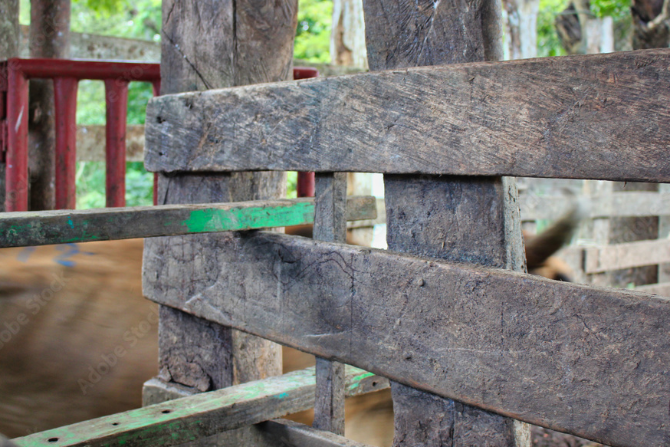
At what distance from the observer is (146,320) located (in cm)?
260

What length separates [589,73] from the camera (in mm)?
1191

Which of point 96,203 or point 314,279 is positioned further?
point 96,203

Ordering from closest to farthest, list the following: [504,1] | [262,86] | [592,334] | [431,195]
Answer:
[592,334], [431,195], [262,86], [504,1]

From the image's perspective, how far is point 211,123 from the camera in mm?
1946

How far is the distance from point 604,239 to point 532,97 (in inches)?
220

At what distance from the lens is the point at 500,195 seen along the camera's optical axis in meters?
1.41

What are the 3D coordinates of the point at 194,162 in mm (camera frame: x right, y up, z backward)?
(-435, 187, -2020)

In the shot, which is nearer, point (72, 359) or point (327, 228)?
point (327, 228)

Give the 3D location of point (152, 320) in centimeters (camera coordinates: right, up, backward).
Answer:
(-73, -39, -261)

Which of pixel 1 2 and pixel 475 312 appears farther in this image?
pixel 1 2

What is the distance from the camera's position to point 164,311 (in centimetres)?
226

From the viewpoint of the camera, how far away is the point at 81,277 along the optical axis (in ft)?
8.36

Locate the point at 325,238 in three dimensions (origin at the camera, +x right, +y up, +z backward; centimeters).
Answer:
(-3, -4, -172)

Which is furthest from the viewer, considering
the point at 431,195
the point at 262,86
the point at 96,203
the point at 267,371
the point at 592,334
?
the point at 96,203

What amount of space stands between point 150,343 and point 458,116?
173 cm

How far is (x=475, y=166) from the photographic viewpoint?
4.43ft

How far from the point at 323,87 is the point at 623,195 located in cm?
560

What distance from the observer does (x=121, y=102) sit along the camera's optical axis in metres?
2.96

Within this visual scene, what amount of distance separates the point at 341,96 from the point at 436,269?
1.56 feet

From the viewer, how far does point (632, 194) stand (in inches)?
255

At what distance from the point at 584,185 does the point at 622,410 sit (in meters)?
5.78

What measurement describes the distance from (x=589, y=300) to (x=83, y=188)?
14.0 metres
